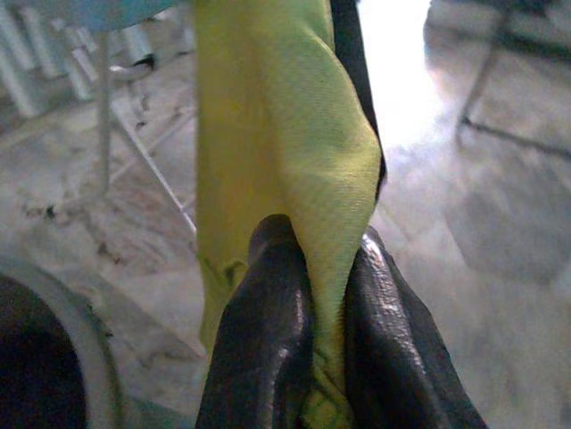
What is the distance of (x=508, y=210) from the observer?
3.479 feet

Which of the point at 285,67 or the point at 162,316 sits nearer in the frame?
the point at 285,67

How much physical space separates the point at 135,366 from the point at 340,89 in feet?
2.78

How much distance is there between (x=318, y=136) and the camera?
7.1 cm

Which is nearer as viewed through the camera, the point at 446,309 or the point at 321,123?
the point at 321,123

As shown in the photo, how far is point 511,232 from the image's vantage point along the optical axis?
1005mm

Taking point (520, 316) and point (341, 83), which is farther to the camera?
point (520, 316)

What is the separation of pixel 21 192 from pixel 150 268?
477mm

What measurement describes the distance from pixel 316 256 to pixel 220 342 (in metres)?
0.02

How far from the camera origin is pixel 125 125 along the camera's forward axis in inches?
27.93

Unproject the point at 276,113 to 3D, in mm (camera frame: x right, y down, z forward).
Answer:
(-3, -20, 75)

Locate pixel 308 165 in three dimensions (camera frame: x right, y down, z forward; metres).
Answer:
(0.003, -0.009, 0.068)

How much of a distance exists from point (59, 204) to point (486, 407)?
1156 millimetres

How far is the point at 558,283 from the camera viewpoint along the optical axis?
0.91 metres

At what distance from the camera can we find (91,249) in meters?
0.92

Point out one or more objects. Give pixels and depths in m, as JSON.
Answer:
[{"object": "yellow fabric", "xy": [285, 135], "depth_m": 0.073}]

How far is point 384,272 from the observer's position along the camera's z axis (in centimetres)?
6.4

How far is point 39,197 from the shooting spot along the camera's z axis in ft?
3.32
